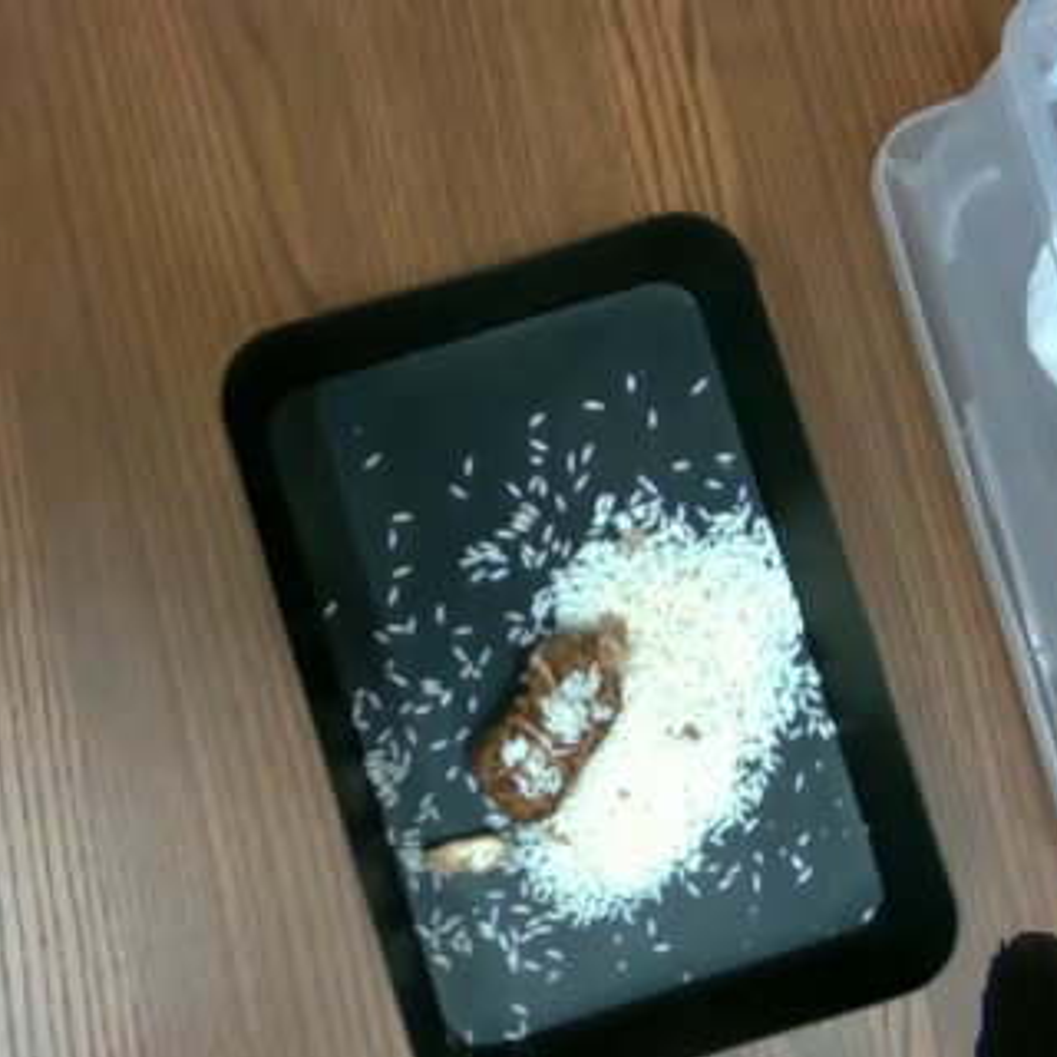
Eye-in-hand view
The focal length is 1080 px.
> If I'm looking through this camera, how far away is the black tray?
39.6 cm
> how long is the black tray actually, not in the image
28.7 cm
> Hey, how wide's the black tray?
19.8 cm
